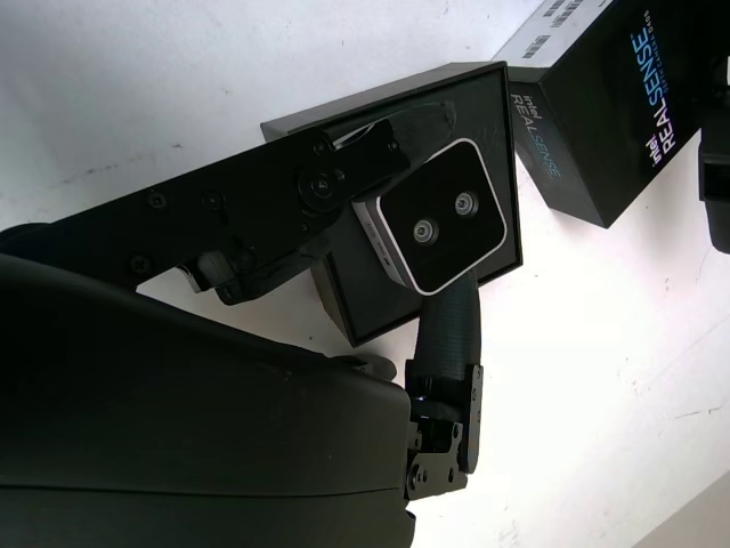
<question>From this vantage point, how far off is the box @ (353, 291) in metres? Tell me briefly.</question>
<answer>About 0.171 m from the camera.</answer>
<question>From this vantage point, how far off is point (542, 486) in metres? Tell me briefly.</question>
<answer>About 0.396 m from the camera.</answer>
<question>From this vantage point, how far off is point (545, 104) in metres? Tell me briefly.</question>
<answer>About 0.176 m from the camera.</answer>
